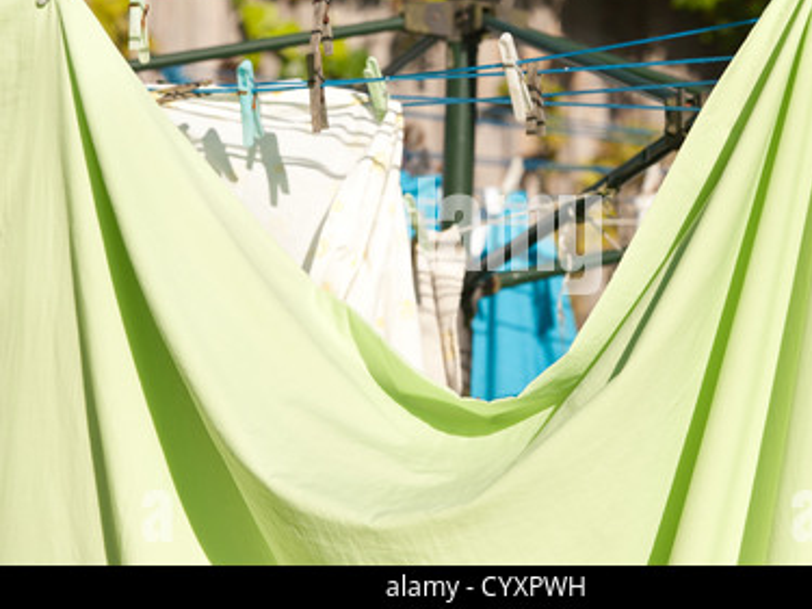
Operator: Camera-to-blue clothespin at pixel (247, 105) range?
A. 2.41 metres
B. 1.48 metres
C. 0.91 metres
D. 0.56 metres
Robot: B.
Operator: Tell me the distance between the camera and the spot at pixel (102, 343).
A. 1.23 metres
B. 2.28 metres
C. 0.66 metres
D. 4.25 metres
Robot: A.
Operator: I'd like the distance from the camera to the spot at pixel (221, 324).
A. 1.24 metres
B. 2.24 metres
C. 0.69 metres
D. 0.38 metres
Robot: A.
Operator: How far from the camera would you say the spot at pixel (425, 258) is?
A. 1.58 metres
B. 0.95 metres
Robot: A.
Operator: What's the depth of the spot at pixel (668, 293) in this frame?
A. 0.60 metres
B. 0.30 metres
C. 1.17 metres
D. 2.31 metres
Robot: C.
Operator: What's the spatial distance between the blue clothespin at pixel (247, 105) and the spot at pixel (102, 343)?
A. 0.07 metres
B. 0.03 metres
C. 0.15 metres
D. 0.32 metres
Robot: D.
